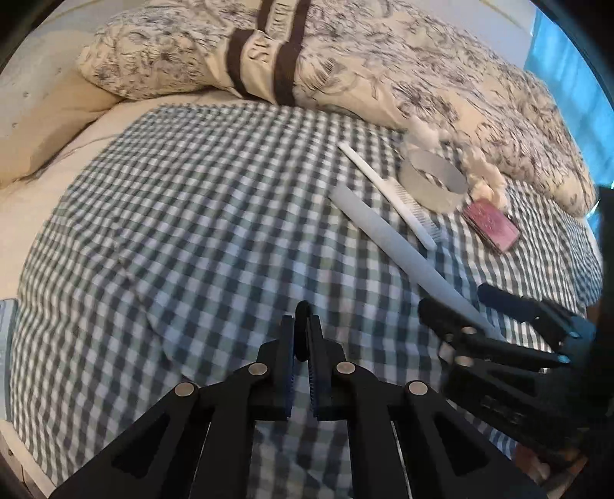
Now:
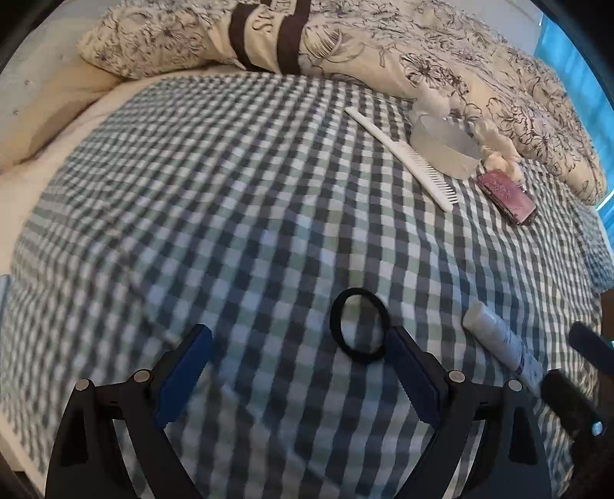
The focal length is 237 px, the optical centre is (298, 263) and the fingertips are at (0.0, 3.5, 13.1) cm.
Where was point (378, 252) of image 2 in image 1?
[364, 295]
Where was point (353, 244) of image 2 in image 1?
[342, 289]
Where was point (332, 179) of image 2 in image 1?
[324, 223]
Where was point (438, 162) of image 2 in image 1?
[424, 199]
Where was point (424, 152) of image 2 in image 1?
[411, 190]
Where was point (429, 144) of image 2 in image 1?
[416, 183]
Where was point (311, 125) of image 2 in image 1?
[305, 166]
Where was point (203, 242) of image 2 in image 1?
[212, 288]
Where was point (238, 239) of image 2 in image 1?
[243, 285]
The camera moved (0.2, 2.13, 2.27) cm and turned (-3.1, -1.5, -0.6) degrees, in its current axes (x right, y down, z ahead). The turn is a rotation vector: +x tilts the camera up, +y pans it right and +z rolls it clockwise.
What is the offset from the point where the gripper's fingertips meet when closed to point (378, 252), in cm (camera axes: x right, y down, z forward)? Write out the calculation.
Same point in image 1: (364, 295)
Lens distortion: small
Without the rotation = (364, 295) rotated by (3.1, 1.5, 0.6) degrees = (370, 283)
Shift in y = 283 - 252 = 31 px
Pixels from centre = 283 - 263 = 20 px
Depth = (focal length · move down - pixels from centre · move ahead) / shift = (237 · 2.13 - 20 · 2.27) / 31 = (504.81 - 45.4) / 31 = 459.41 / 31 = 14.8 cm
Right of the camera ≈ 5.2 cm
Down from the camera ≈ -0.7 cm
From the fingertips = (right, down, depth) - fingertips = (5.2, -0.7, 14.8) - (0.0, 3.5, 13.1) = (5.2, -4.2, 1.7) cm
Between the fingers? no
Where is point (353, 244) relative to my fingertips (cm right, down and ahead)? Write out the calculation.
Same point in image 1: (342, 289)
Lens distortion: small
Without the rotation = (342, 289) rotated by (3.1, 1.5, 0.6) degrees = (348, 277)
Shift in y = 277 - 244 = 33 px
Pixels from centre = 277 - 263 = 14 px
Depth = (focal length · move down - pixels from centre · move ahead) / shift = (237 · 2.13 - 14 · 2.27) / 33 = (504.81 - 31.78) / 33 = 473.03 / 33 = 14.3 cm
Right of the camera = (x - centre x) · depth / focal length = (353 - 298) · 14.3 / 237 = 3.3 cm
Down from the camera = (y - centre y) · depth / focal length = (244 - 263) · 14.3 / 237 = -1.1 cm
From the fingertips = (right, down, depth) - fingertips = (3.3, -1.1, 14.3) - (0.0, 3.5, 13.1) = (3.3, -4.6, 1.2) cm
Between the fingers? no
